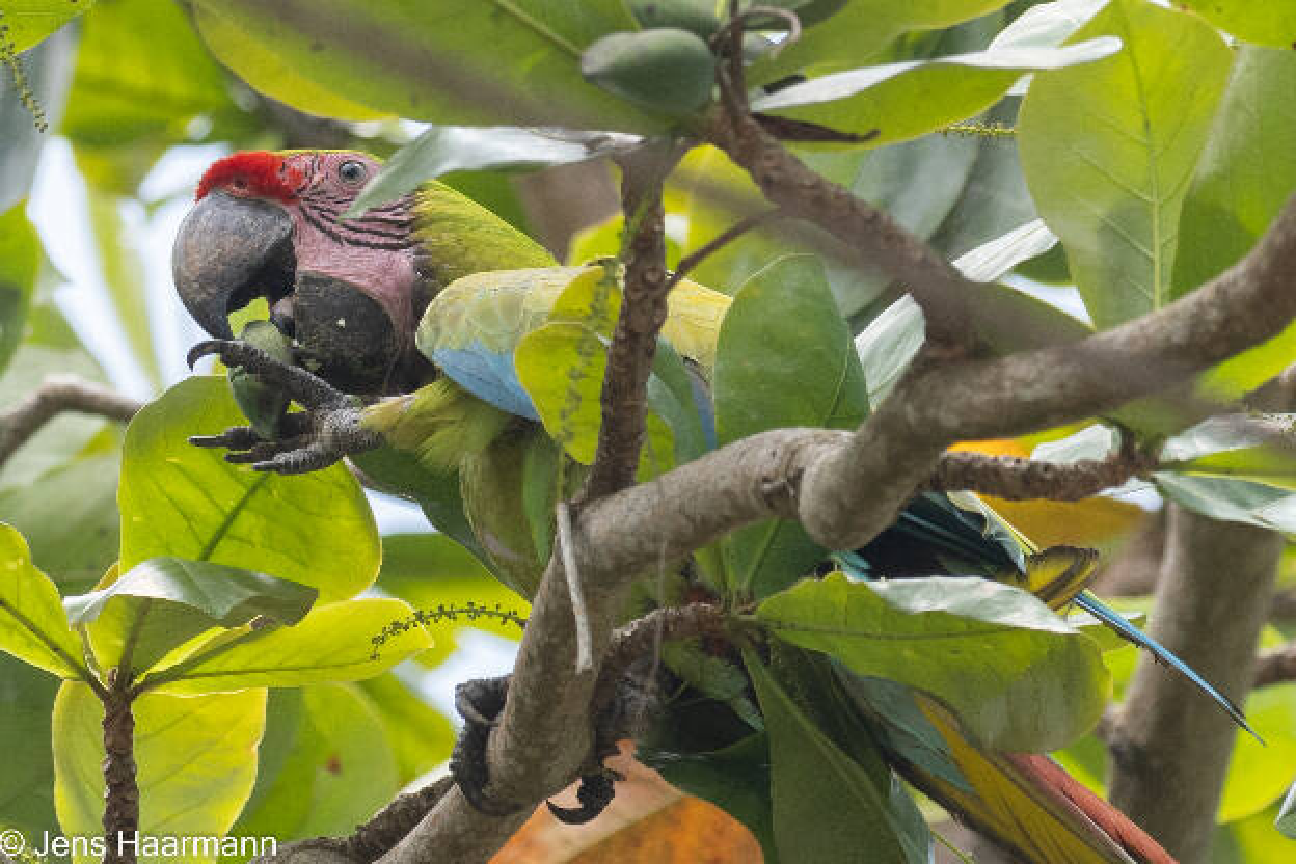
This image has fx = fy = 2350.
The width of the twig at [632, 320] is 2.0 centimeters.
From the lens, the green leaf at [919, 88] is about 108.6 centimeters away.
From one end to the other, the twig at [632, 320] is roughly 16.9 centimeters.
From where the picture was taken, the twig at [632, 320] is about 113.1 centimeters away.
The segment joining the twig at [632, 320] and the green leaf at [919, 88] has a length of 17.5 centimeters.
